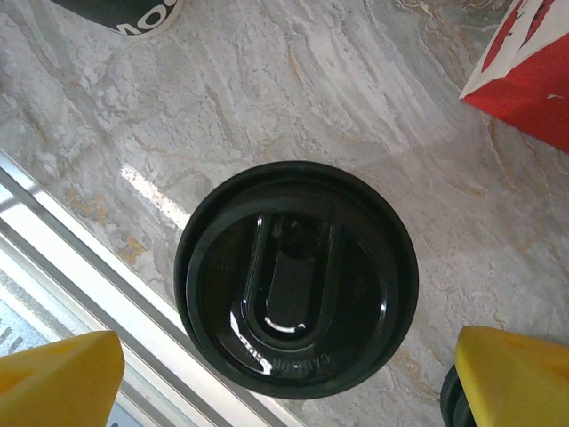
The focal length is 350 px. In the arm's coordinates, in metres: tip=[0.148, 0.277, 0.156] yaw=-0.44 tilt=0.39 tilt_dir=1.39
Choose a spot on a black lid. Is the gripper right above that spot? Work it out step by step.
Black lid: at (295, 278)
Where the gripper would land: (295, 318)
Offset right in the picture ≈ 0.000 m
Offset up in the picture ≈ 0.013 m
Picture right, in the arm's axes = (cos(yaw), sin(yaw)) = (cos(-0.44), sin(-0.44)) = (0.905, -0.426)
Picture up, in the arm's axes = (-sin(yaw), cos(yaw)) = (0.426, 0.905)
Move = offset right × picture right + offset up × picture up = 0.000 × (0.905, -0.426) + 0.013 × (0.426, 0.905) = (0.006, 0.012) m
New position = tip + move = (0.148, 0.277) + (0.006, 0.012) = (0.154, 0.289) m
Distance to move = √(0.006² + 0.012²) = 0.013 m
Lined up (within 0.02 m)? 0.013 < 0.02, so yes
